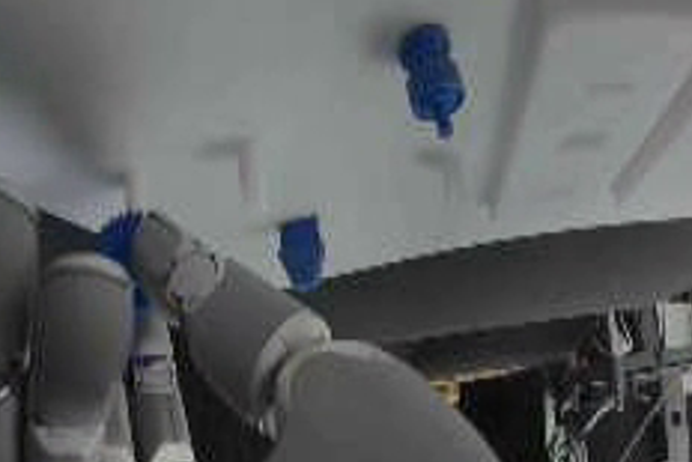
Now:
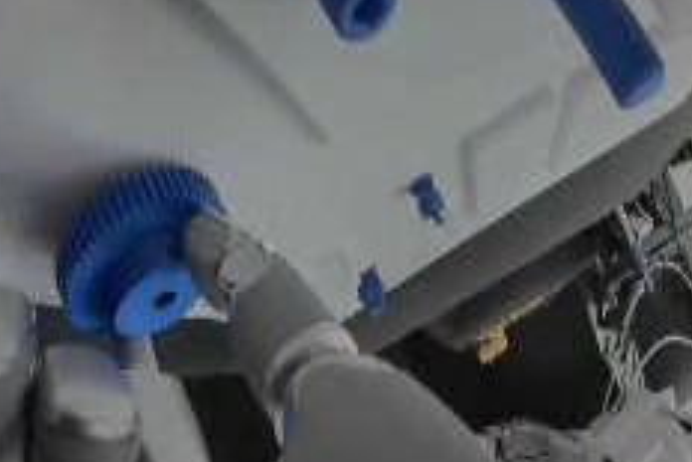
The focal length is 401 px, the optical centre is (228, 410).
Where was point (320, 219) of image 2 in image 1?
[184, 10]
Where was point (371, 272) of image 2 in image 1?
[308, 218]
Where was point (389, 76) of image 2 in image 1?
out of view
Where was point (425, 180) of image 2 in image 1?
[435, 28]
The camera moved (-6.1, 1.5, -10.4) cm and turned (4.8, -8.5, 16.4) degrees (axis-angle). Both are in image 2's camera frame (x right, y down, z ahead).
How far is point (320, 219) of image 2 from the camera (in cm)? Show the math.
In image 1: (184, 10)
Lens distortion: too large to triangulate
Depth by eye ≈ 18.1 cm
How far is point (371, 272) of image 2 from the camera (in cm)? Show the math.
In image 1: (308, 218)
Lens distortion: too large to triangulate
Depth by eye ≈ 26.8 cm
